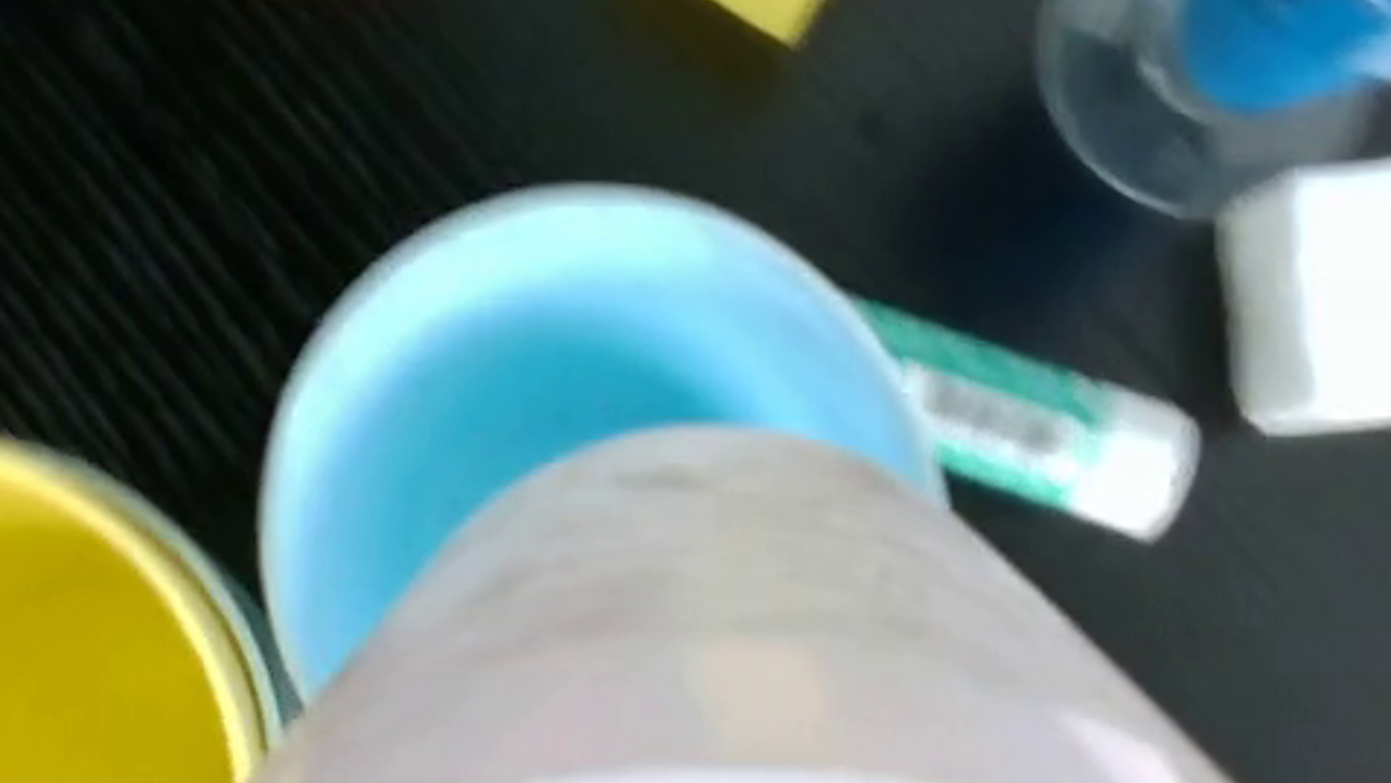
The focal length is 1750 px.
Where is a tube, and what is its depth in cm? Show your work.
Location: (1040, 435)
Opposite edges: (992, 487), (1035, 361)
Span in pixels = √((1035 - 992)² + (487 - 361)²) = 133 px
Actual span ≈ 2.1 cm
Distance = focal length · actual span / span in pixels = 1750 · 2.1 / 133 = 27.6 cm
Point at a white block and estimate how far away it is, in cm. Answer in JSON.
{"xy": [1345, 301], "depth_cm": 27.1}
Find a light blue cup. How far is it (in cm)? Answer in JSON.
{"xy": [560, 411], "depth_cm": 26.5}
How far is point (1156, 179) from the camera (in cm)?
28.1
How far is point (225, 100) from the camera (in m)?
0.283
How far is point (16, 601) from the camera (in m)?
0.269
